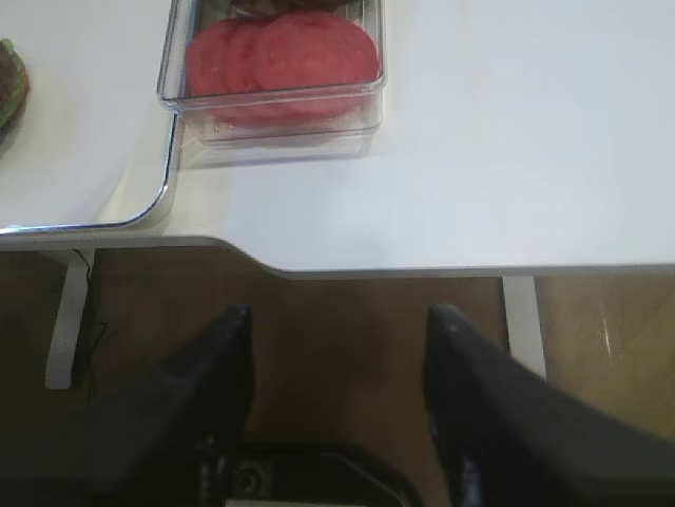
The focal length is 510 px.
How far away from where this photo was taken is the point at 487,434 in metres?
0.078

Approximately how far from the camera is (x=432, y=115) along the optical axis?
329 mm

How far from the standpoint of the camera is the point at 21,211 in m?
0.343

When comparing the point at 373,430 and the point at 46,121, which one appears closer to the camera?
the point at 46,121

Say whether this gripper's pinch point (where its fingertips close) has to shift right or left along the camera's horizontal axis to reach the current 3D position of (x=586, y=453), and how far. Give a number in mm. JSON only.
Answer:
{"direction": "right", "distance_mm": 28}

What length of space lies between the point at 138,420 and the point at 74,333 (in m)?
1.275

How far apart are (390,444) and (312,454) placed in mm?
158

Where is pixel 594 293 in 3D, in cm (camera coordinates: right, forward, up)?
(50.6, 103.3, -11.1)

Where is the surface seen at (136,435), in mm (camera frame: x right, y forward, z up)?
(-25, 63, -24)

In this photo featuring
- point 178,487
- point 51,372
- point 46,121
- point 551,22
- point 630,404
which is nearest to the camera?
point 178,487

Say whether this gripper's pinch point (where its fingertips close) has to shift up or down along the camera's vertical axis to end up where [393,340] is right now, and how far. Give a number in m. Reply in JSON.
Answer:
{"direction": "down", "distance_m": 0.186}

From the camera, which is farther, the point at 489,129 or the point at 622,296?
the point at 622,296

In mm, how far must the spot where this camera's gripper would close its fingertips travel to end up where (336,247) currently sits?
188

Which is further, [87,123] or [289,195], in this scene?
[87,123]

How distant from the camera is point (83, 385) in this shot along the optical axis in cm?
114.3

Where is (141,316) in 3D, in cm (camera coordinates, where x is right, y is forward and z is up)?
(-46.3, 120.6, -18.4)

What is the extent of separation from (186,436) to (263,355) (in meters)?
1.078

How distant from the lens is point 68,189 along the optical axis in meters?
0.344

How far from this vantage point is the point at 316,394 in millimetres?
1066

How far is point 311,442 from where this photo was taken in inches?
40.53

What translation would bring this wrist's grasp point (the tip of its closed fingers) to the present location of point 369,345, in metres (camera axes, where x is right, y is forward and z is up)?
(0.062, 0.974, -0.197)

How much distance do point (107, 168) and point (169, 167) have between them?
0.054m

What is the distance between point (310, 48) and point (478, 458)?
29.8 centimetres

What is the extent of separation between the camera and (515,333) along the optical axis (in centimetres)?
102.4

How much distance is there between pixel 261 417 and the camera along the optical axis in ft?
3.485

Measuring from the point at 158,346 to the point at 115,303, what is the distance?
16.5 cm

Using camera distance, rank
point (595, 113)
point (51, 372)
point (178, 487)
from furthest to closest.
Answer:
point (51, 372) → point (595, 113) → point (178, 487)
